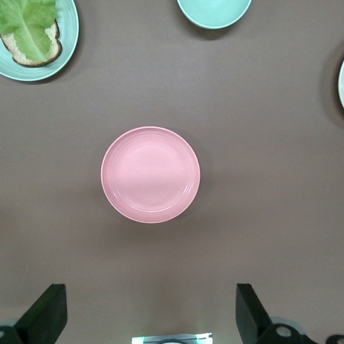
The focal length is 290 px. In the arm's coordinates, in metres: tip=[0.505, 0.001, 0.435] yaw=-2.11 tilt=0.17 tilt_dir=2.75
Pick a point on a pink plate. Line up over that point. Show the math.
Pink plate: at (151, 175)
Spot straight below the gripper: (159, 157)
Offset right in the image ≈ -0.018 m
Offset up in the image ≈ -0.036 m
Image right, in the arm's axes = (cos(yaw), sin(yaw)) = (cos(-2.11), sin(-2.11)) = (-0.513, -0.858)
Image up, in the arm's axes = (-sin(yaw), cos(yaw)) = (0.858, -0.513)
Move = offset right * image right + offset up * image up = -0.018 * (-0.513, -0.858) + (-0.036) * (0.858, -0.513) = (-0.022, 0.034) m
New position = tip + move = (0.505, 0.001) + (-0.022, 0.034) = (0.483, 0.035) m
Distance to move = sqrt((-0.022)^2 + 0.034^2) = 0.040 m
Already lined up (within 0.02 m)? 0.040 >= 0.02, so no
